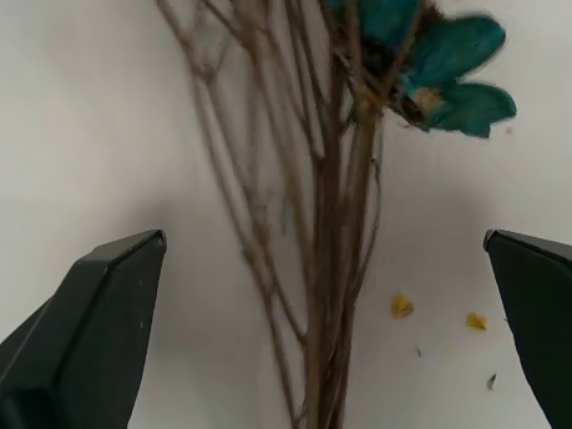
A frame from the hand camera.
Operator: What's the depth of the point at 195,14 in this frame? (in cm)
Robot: 12.4
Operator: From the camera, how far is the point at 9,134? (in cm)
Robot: 11.7
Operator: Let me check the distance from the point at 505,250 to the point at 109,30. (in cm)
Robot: 10.6
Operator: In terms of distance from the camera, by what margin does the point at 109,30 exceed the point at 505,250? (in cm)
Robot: 2.1
